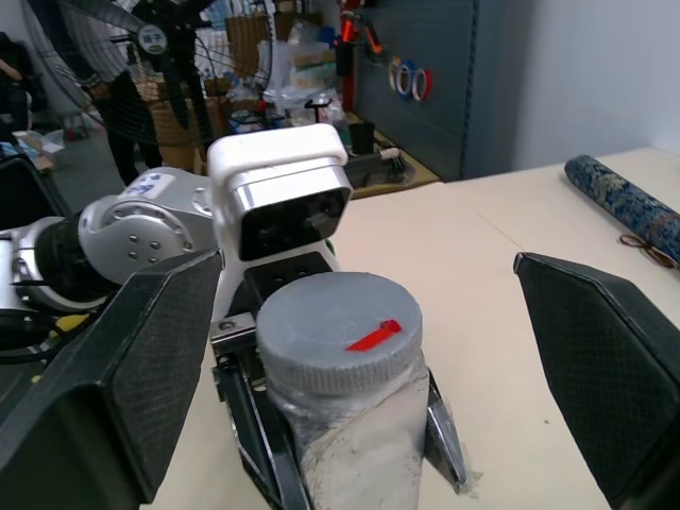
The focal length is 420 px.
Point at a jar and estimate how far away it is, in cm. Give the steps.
Location: (355, 456)
Endpoints: (268, 391), (428, 391)
Apparent span = 428 - 268 = 160 px
True span ≈ 4.1 cm
Distance = focal length · true span / apparent span = 420 · 4.1 / 160 = 10.8 cm
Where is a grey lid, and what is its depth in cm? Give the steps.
Location: (337, 325)
Endpoints: (257, 333), (421, 333)
Apparent span = 421 - 257 = 164 px
True span ≈ 4.0 cm
Distance = focal length · true span / apparent span = 420 · 4.0 / 164 = 10.2 cm
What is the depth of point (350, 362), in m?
0.087
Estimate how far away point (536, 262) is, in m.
0.095
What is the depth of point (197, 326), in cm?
8.6
